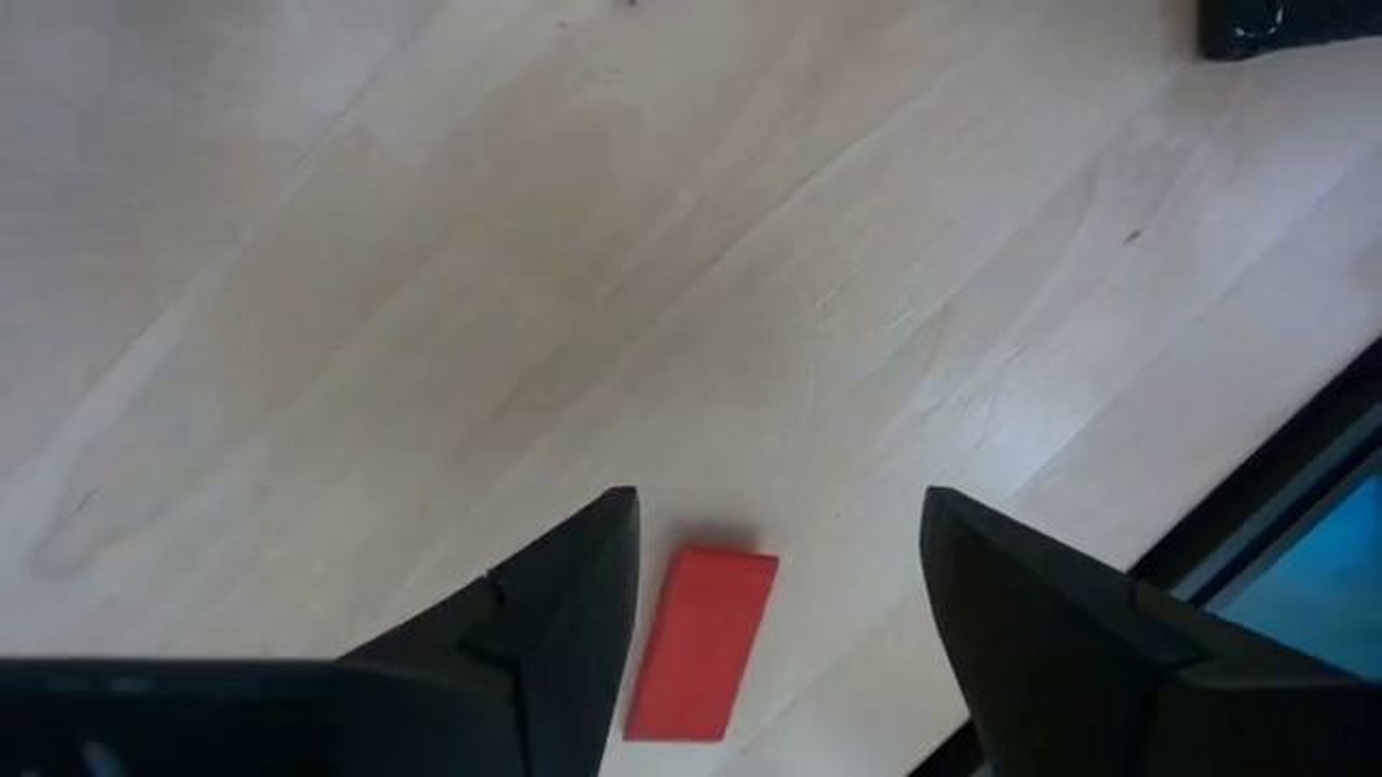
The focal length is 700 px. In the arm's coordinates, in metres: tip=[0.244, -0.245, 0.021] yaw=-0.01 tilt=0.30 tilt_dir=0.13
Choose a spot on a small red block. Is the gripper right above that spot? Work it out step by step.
Small red block: at (717, 583)
Going straight down, the gripper lands at: (708, 453)
Error right in the picture ≈ 0.001 m
Error up in the picture ≈ -0.027 m
Picture right, in the arm's axes = (cos(yaw), sin(yaw)) = (cos(-0.01), sin(-0.01)) = (1.000, -0.010)
Picture up, in the arm's axes = (-sin(yaw), cos(yaw)) = (0.010, 1.000)
Move = error right × picture right + error up × picture up = 0.001 × (1.000, -0.010) + (-0.027) × (0.010, 1.000) = (0.001, -0.027) m
Target = tip + move = (0.244, -0.245) + (0.001, -0.027) = (0.245, -0.272) m
Length of the move = √(0.001² + (-0.027)²) = 0.027 m
Lined up (within 0.02 m)? 0.027 ≥ 0.02, so no
